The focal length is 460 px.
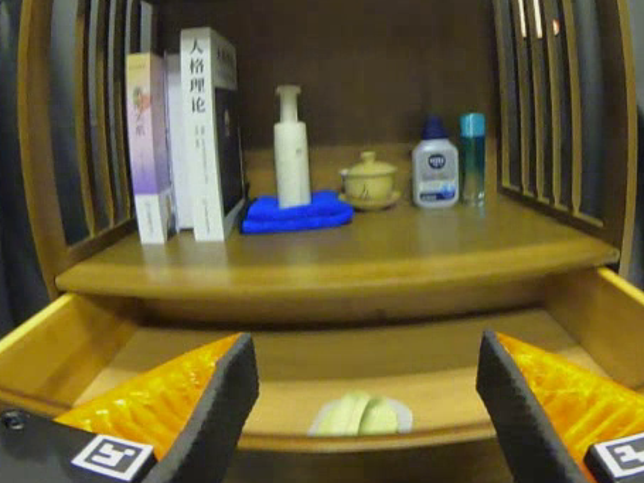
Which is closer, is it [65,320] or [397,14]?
[65,320]

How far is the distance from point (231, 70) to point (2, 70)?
61.8 centimetres

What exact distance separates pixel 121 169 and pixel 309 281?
309 millimetres

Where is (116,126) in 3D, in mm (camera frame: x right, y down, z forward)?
(-258, -149, 518)

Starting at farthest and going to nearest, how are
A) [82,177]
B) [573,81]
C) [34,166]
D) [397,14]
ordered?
[397,14]
[82,177]
[573,81]
[34,166]

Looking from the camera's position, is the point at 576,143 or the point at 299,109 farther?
the point at 299,109

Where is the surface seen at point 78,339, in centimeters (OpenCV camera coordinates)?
(-23.4, 11.8, 39.5)

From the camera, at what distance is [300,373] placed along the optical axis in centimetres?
43.2

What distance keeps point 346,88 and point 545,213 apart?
1.181 ft

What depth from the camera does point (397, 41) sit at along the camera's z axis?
0.637 metres

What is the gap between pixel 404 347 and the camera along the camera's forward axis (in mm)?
457

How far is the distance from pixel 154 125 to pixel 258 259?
0.209 meters

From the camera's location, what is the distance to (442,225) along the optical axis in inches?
20.77

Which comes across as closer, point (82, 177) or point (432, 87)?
point (82, 177)

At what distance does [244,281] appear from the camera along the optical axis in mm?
399

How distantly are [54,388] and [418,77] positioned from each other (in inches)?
26.22

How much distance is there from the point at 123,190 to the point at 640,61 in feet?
4.071

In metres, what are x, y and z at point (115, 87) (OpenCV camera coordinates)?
(-0.264, -0.205, 0.508)

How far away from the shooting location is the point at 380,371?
1.381 feet

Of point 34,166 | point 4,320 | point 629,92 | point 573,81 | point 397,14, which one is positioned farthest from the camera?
point 4,320

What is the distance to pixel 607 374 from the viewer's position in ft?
1.141

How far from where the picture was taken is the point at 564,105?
1.507 feet

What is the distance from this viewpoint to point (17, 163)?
0.817 meters
